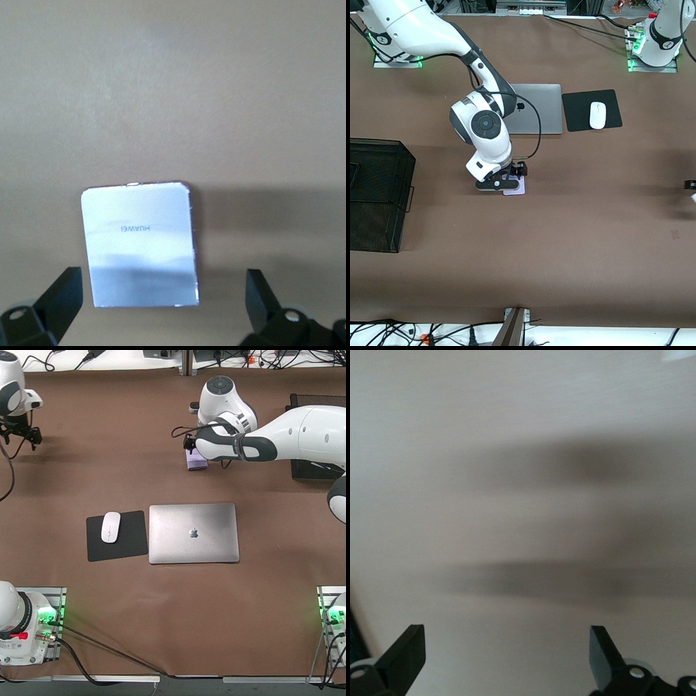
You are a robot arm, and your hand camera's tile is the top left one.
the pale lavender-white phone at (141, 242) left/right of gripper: Left
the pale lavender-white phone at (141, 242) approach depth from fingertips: 1 in
